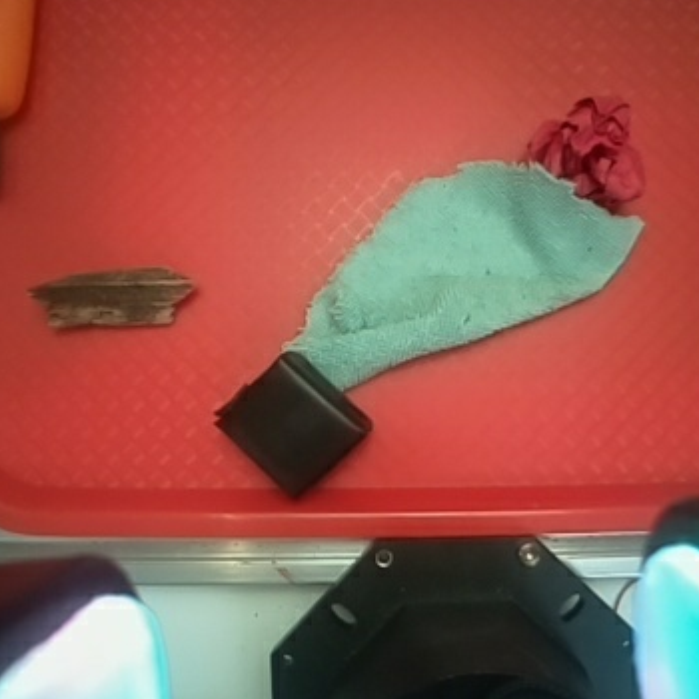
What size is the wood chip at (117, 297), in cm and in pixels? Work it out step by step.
Actual size ≈ 6.3 cm
Endpoints: (41, 302), (188, 294)
Size in pixels = sqrt((188 - 41)^2 + (302 - 294)^2) = 147 px
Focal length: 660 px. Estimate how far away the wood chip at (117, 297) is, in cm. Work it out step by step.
Depth = focal length * actual size / size in pixels = 660 * 6.3 / 147 = 28.3 cm
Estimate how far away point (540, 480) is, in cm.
28.2
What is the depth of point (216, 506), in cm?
27.1
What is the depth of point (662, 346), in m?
0.286
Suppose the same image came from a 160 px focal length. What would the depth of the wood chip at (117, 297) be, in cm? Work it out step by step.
Depth = focal length * actual size / size in pixels = 160 * 6.3 / 147 = 6.9 cm
